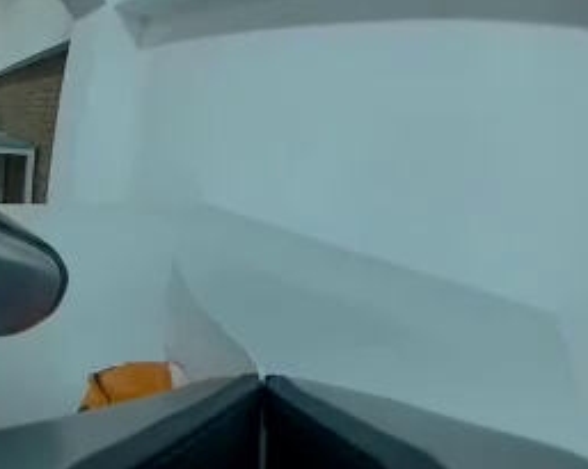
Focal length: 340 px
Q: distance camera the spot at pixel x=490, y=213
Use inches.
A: Approx. 25.3 in
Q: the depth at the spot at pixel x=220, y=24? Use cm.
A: Approx. 101.8 cm
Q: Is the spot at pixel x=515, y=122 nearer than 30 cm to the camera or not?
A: No
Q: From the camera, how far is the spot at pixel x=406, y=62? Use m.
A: Approx. 0.708 m
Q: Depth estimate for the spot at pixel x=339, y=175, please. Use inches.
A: Approx. 32.5 in
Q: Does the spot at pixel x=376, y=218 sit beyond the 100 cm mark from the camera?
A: No
